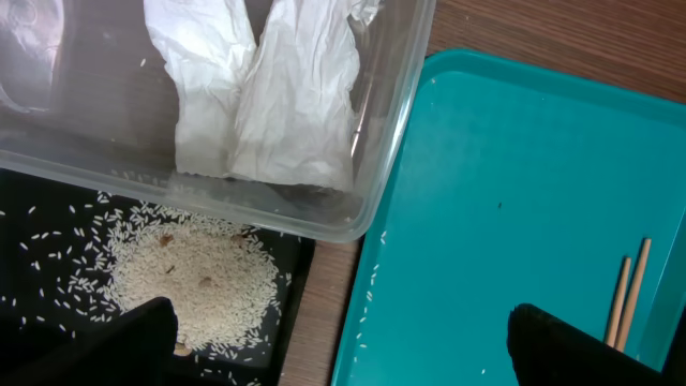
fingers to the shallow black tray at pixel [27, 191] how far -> It's 31.4 cm.
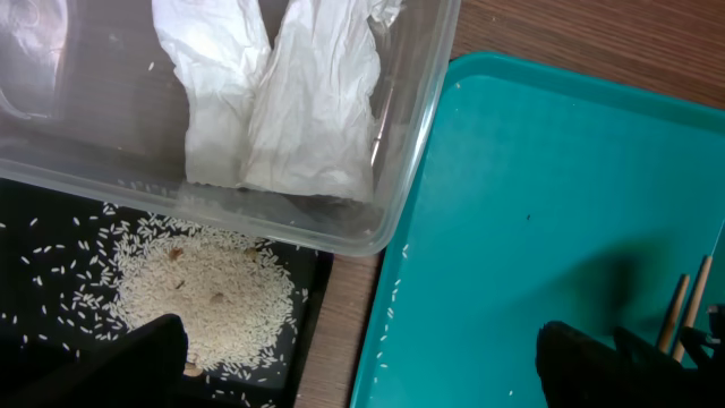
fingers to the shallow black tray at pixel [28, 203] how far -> It's 31.5 cm.
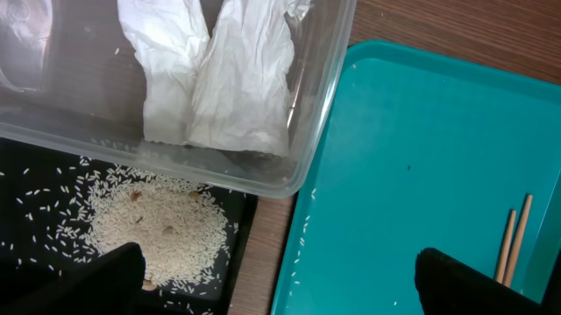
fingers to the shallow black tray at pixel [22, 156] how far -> It's 31.5 cm.
